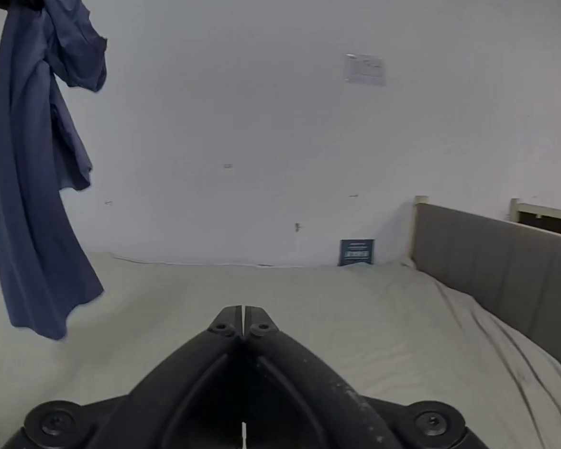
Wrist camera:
Distance from pixel <341, 111> to pixel <143, 27> in cm? Roughly is fine. Digits only.
114
Pixel <92, 339> is how far from the camera in cm? Roughly is fine. Digits only.
54
distance pixel <143, 107> and pixel <182, 9>
I need it in cm. Roughly is fine. Digits only.
58
What depth does the camera see pixel <341, 111> at in cm? Roughly is fine. Digits only.
122
